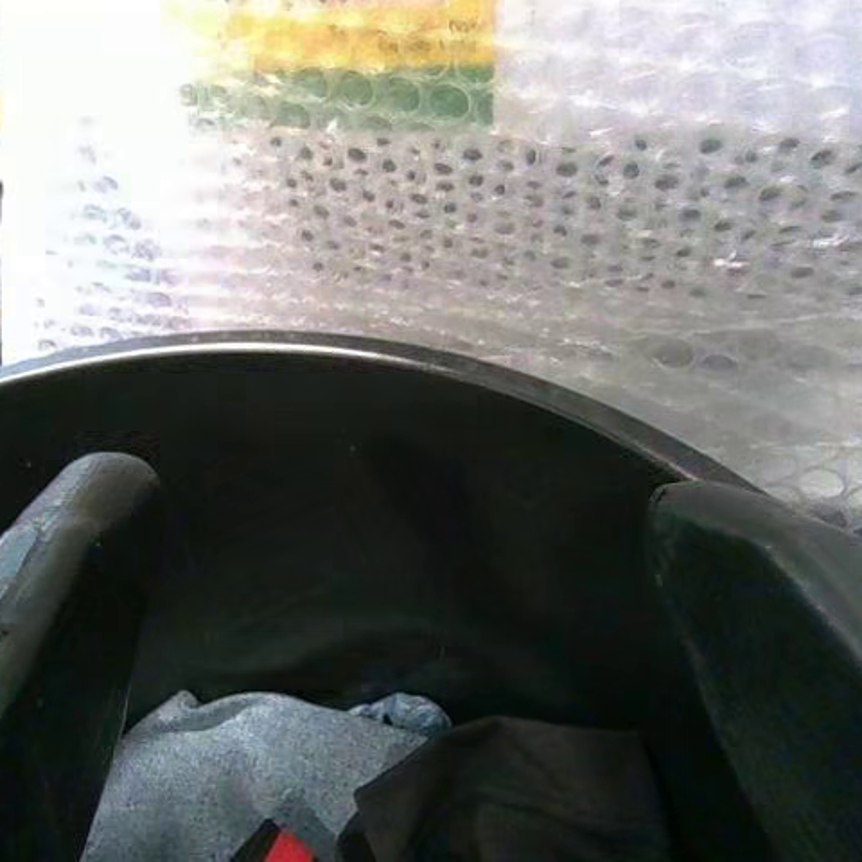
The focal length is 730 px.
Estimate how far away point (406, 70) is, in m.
0.153
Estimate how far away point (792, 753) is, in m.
0.069
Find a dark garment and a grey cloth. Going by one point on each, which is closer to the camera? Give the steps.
Dark garment: at (501, 789), depth ≈ 23.1 cm
Grey cloth: at (202, 771), depth ≈ 28.3 cm
Comparison: 23.1 < 28.3
Closer: dark garment
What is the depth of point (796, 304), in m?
0.151
